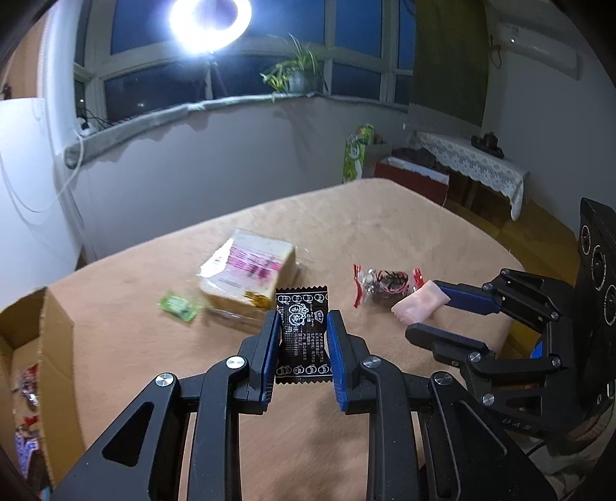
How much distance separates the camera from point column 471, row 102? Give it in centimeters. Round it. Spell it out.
One hundred twenty-three centimetres
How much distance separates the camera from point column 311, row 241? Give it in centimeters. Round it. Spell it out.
Thirty-three centimetres
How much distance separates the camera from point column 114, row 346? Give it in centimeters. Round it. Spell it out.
Eighteen centimetres
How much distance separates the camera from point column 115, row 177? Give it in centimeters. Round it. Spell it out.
Fifty-two centimetres
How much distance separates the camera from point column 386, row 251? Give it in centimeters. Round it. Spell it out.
Thirty-two centimetres
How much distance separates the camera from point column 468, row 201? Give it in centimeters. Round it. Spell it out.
One hundred twenty-three centimetres
